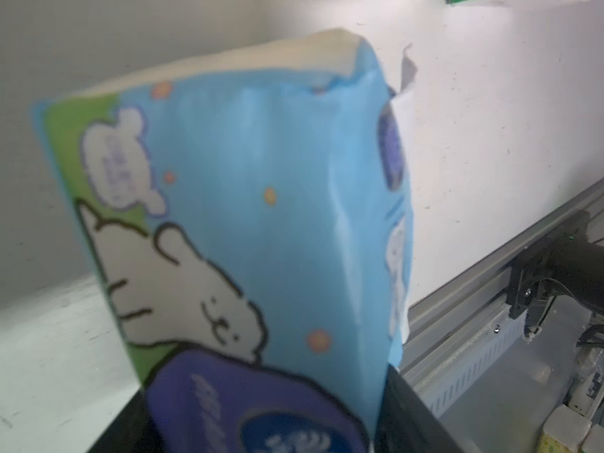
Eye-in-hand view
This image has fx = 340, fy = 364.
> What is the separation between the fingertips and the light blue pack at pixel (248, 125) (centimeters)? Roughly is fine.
7 cm.
